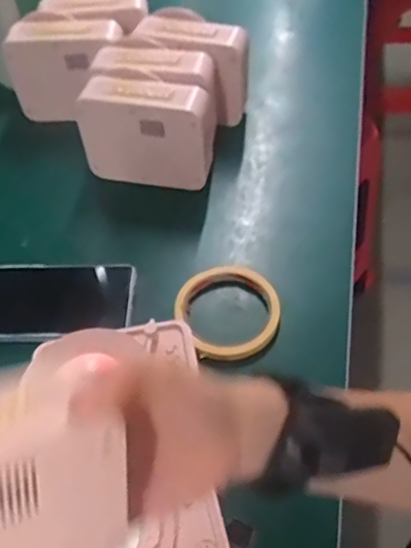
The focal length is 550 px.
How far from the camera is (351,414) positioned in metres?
0.279

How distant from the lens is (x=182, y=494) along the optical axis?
28.1cm

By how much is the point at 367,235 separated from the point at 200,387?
42.46 inches

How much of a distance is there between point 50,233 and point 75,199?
4.4cm

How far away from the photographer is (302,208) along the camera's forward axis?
56.0 centimetres

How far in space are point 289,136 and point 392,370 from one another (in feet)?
3.346

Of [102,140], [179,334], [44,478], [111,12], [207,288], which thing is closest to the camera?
[44,478]

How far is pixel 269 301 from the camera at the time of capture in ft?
1.634

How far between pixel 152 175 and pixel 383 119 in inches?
52.77

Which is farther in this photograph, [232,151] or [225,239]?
[232,151]

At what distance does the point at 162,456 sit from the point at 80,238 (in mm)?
338

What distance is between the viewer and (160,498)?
0.913ft

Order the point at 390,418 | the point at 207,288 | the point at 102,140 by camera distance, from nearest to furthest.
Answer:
the point at 390,418 → the point at 207,288 → the point at 102,140

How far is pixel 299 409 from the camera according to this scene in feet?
0.867

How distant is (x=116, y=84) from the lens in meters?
0.548

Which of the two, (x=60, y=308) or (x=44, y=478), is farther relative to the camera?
(x=60, y=308)

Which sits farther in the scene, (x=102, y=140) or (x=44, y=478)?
(x=102, y=140)

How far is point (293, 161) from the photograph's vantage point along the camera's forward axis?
60.5cm

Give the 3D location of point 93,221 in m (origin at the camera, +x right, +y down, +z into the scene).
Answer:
(-0.113, -0.053, 0.570)

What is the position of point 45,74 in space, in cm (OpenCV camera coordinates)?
(-17.5, -21.7, 62.6)

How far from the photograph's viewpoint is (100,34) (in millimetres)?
624

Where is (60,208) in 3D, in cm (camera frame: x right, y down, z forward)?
(-14.8, -6.7, 57.5)

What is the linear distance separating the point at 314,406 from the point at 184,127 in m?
0.344
